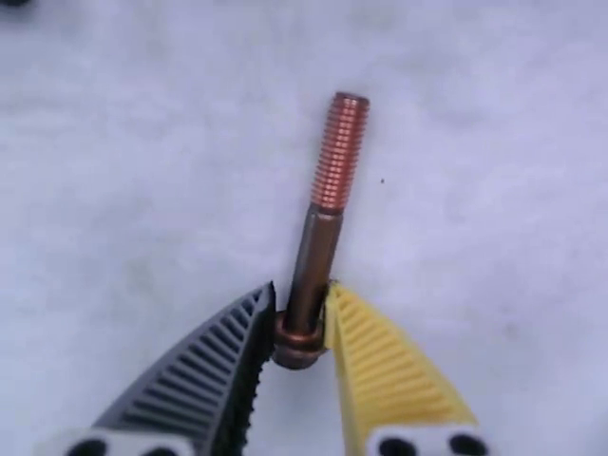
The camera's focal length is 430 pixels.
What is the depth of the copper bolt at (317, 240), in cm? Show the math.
Actual size: about 7.6 cm
Opposite edges: (293, 368), (346, 93)
Size in pixels = sqrt((346 - 293)^2 + (368 - 93)^2) = 280 px
Depth = focal length * actual size / size in pixels = 430 * 7.6 / 280 = 11.7 cm
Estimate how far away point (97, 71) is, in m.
0.12
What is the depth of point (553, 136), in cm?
11.3
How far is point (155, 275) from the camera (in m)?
0.14
